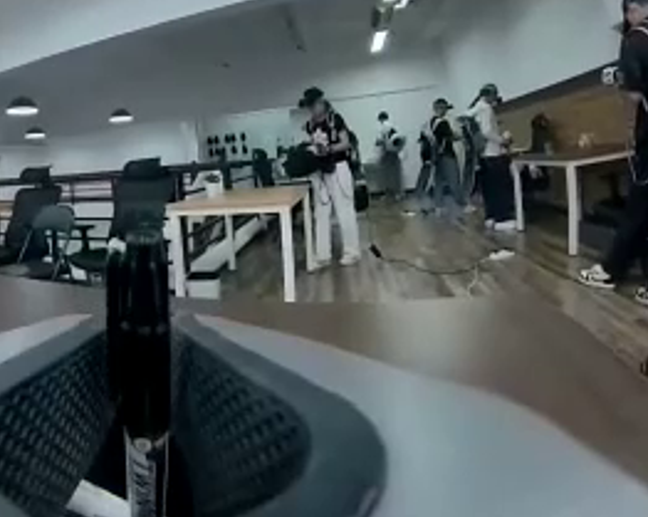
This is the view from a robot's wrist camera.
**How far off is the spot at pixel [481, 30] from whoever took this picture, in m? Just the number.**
5.01

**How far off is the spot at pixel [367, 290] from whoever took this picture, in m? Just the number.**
2.95

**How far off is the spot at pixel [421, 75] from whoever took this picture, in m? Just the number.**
5.39

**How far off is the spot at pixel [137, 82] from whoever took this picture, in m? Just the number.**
3.99

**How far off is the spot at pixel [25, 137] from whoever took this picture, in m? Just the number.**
3.72

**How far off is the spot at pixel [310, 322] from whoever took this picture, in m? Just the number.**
0.57

